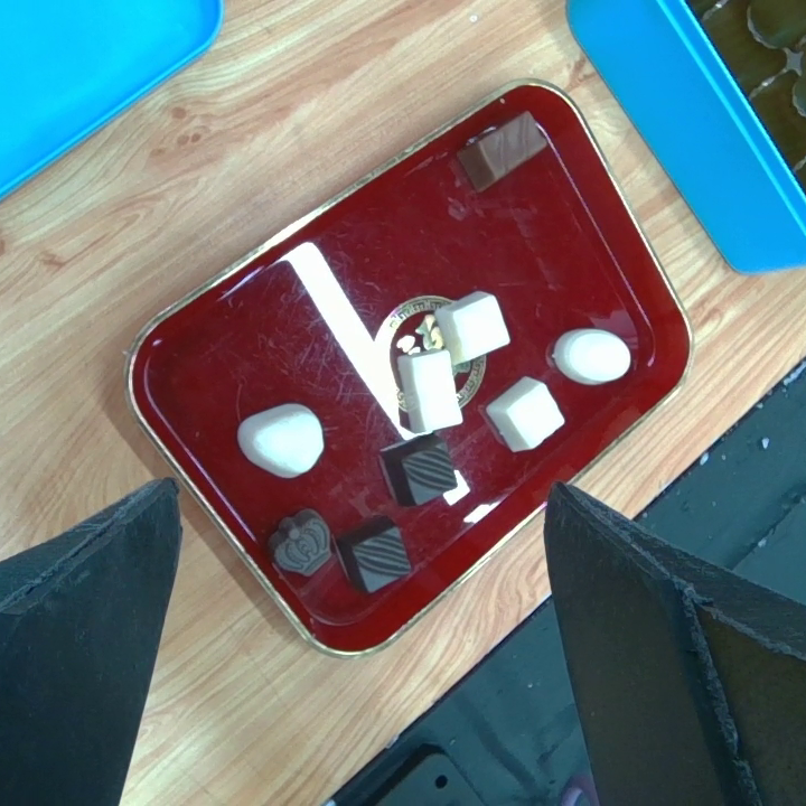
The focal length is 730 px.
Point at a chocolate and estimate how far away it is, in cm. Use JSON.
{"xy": [516, 141], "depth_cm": 32.5}
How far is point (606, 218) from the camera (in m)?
0.350
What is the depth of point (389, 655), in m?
0.335
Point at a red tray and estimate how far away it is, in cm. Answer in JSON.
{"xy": [288, 334], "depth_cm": 30.9}
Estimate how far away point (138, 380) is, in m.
0.279
